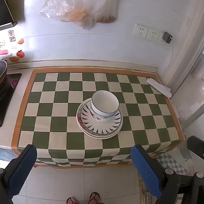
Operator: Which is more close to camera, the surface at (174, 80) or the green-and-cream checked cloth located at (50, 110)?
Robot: The green-and-cream checked cloth located at (50, 110)
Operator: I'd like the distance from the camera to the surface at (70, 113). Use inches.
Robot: 20.8 in
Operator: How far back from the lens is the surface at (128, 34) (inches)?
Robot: 23.9 in
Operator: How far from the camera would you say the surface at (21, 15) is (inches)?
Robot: 16.3 in
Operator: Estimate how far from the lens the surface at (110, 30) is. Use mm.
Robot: 587 mm
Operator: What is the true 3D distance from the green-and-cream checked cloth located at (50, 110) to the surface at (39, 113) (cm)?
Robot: 5.4 cm
